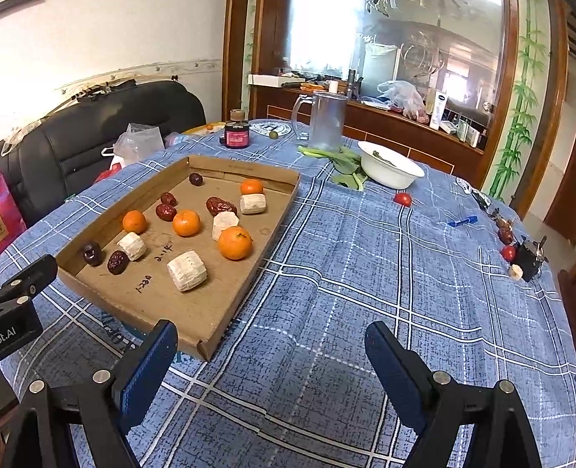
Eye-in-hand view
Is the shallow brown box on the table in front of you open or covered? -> The brown box is open at the top.
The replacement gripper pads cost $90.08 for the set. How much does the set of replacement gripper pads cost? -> The set of replacement gripper pads costs $90.08.
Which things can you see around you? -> I can see a table with a checked cloth, a shallow brown box holding orange, dark red and pale items, a jar, a clear pitcher, a white bowl, green leaves, a black sofa and a mirror.
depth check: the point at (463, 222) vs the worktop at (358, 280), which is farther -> point at (463, 222)
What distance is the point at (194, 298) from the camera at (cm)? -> 22.7
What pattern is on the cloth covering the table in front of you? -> Checked, with thin white lines
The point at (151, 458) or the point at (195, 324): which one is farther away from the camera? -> point at (195, 324)
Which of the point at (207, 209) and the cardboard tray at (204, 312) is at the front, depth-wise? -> cardboard tray at (204, 312)
